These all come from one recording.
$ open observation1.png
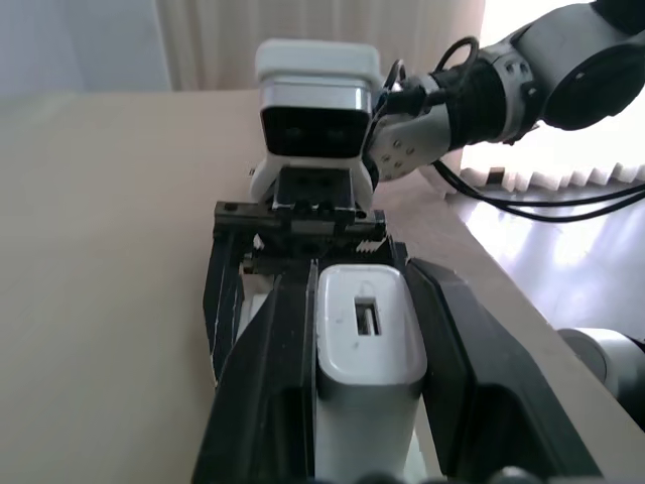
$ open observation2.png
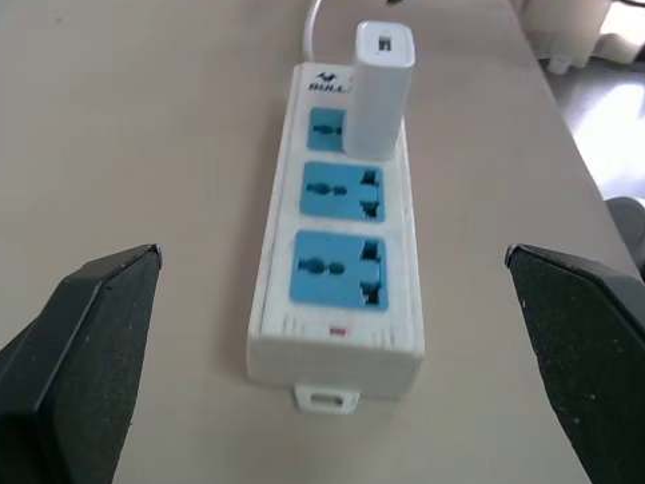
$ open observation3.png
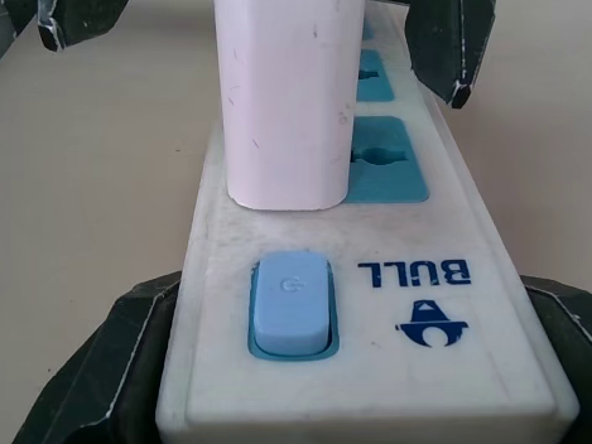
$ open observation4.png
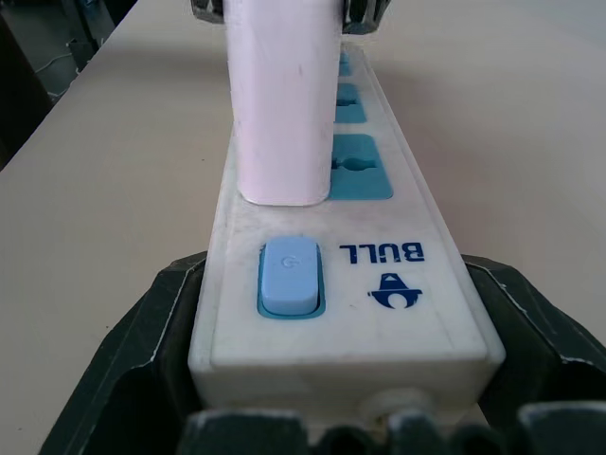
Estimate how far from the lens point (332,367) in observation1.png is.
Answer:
about 3.0 inches
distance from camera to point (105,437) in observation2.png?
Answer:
about 2.9 inches
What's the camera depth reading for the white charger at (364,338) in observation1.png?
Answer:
about 3.2 inches
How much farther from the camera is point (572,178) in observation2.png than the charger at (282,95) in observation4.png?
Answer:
8.6 inches
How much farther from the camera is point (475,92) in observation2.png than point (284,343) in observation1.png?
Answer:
10.5 inches
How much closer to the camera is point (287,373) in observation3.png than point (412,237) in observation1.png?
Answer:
8.6 inches
